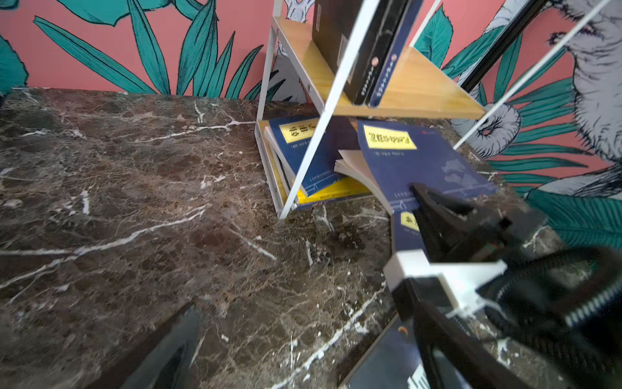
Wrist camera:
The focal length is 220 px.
- Suppose the navy book located at <409, 156> is pushed on its right side, camera view. Does it slide toward the blue book located at <290, 133>?
- Yes.
- Does nudging the navy book located at <409, 156> on its right side, as the camera sees it, move it farther or closer, relative to the blue book located at <290, 133>?
- Closer.
